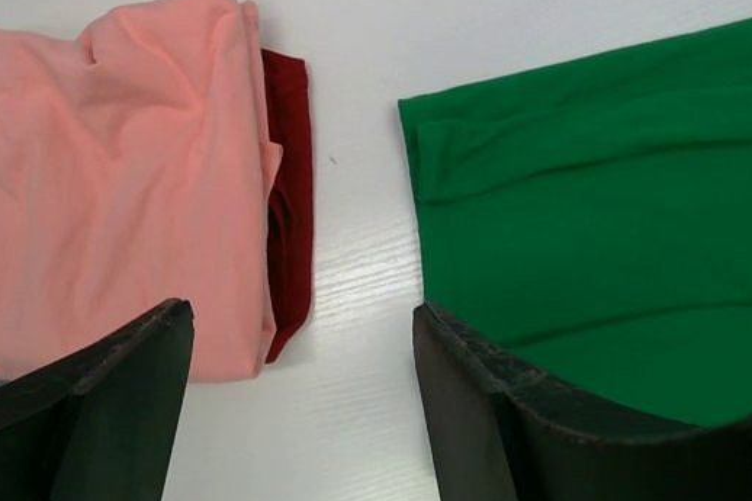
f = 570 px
Measured against the pink shirt at pixel (95, 172), does the green cloth at pixel (598, 193) sit left or right in the frame? Answer: Right
To bring the dark red cloth at pixel (285, 71) over to the green cloth at pixel (598, 193), does the robot need to move it down or up in the image? Answer: Down
Is the dark red cloth at pixel (285, 71) found to the left or right of the pink shirt at pixel (95, 172) in this wrist-cam image? Answer: Right
Which direction on screen, down or up, brings the dark red cloth at pixel (285, 71) to the pink shirt at pixel (95, 172)? Answer: Down
